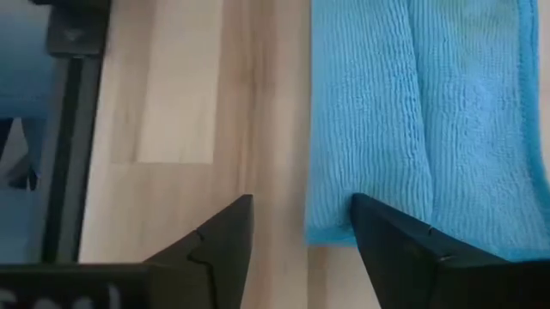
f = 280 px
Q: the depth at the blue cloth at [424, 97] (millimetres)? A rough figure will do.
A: Roughly 125 millimeters.
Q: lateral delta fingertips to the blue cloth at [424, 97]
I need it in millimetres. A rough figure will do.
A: Right: 57 millimeters.
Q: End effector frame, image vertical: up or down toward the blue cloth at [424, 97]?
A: Up.
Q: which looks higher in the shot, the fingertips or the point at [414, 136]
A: The point at [414, 136].
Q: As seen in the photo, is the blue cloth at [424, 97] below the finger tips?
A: No.
